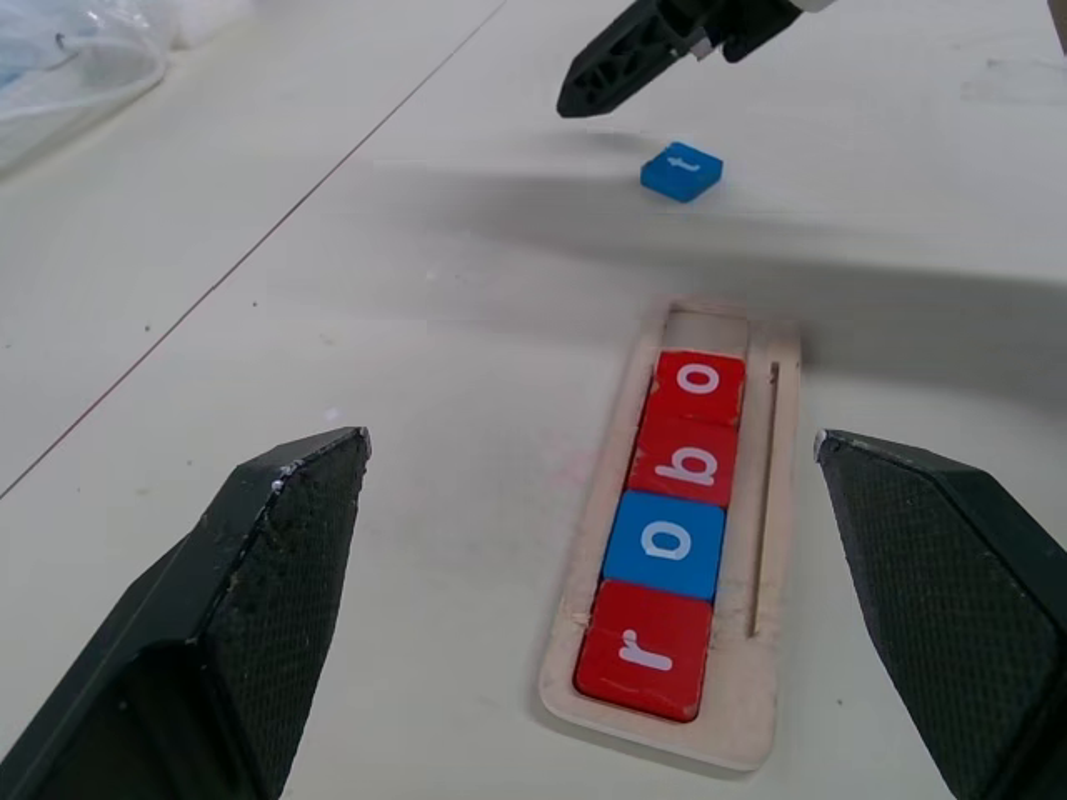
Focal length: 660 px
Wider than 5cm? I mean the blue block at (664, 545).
no
